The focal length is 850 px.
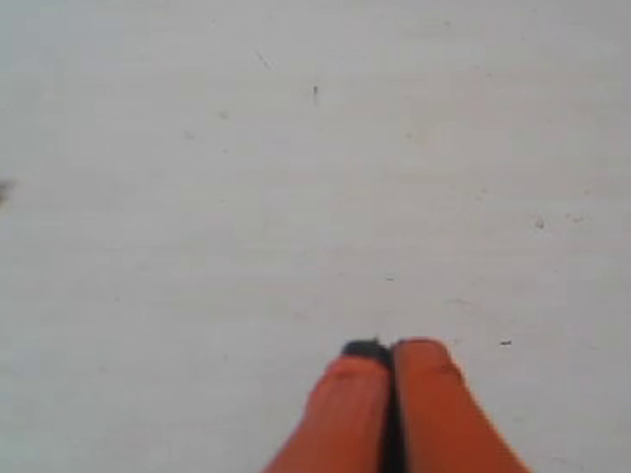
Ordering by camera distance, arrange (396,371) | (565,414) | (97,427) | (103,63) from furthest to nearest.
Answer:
(103,63) → (97,427) → (565,414) → (396,371)

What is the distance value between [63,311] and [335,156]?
15.9 centimetres

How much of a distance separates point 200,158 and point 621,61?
26.5 centimetres

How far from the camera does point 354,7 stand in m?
0.612

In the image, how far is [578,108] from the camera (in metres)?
0.479

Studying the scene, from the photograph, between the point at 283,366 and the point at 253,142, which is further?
the point at 253,142

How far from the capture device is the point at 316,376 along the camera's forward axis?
34.9cm

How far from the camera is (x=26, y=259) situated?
431 mm

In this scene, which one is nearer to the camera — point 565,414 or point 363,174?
point 565,414

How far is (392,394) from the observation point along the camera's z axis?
0.100m

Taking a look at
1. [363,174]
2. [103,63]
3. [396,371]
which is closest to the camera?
[396,371]

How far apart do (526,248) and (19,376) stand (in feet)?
0.738

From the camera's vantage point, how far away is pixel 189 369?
36.1cm

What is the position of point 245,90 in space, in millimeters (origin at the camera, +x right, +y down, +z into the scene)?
(-44, -91, 534)

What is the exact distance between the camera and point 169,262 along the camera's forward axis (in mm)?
416

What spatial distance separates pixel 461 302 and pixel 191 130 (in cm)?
21.2

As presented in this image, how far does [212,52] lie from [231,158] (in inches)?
5.15

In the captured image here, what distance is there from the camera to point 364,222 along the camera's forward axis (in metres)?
0.421

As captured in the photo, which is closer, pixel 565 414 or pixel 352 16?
pixel 565 414

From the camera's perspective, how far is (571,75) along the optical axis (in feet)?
1.668

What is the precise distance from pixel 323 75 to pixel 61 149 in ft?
0.530

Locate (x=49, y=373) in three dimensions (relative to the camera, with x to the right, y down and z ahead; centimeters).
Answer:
(-10.8, 5.5, 37.1)

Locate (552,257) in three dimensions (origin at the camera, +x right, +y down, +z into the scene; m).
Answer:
(0.108, 0.010, 0.385)
